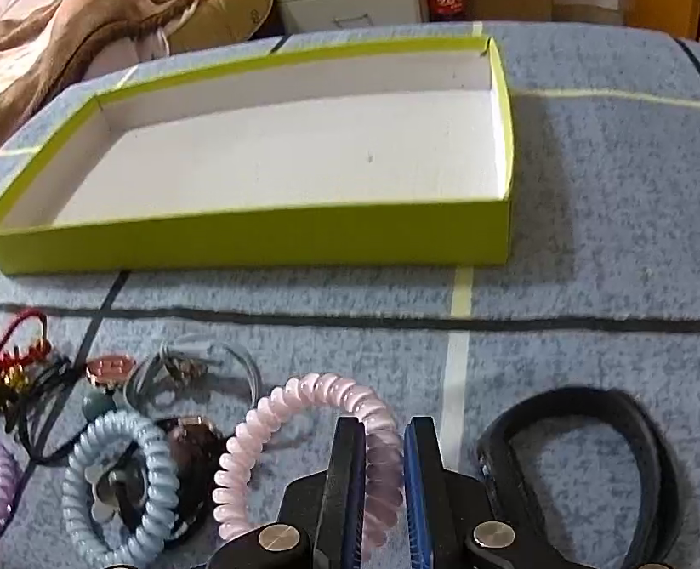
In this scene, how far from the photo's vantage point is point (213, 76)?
31.1 cm

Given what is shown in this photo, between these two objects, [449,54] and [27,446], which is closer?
[27,446]

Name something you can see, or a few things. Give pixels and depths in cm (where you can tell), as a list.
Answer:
- shallow yellow-green box (247, 239): 20.1 cm
- pink spiral tie (315, 447)
- pale blue spiral tie (119, 490)
- black band (577, 456)

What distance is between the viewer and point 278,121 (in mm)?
298

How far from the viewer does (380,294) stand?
0.636 feet

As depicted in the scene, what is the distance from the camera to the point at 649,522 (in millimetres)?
107

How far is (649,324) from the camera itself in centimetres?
16.0

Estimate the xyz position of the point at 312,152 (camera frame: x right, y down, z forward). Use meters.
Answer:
(-0.020, -0.069, 0.266)

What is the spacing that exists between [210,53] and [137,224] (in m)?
0.28

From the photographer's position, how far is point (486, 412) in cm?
15.3

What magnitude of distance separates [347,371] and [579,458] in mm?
80

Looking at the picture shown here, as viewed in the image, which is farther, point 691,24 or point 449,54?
point 691,24

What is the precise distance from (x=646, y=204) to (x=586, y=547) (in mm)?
148

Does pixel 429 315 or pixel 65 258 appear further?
pixel 65 258

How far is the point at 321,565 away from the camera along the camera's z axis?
2.81 inches

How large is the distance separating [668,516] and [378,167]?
7.57 inches

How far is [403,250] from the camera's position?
7.56 inches

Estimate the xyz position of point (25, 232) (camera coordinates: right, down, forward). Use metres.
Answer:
(-0.160, -0.027, 0.222)
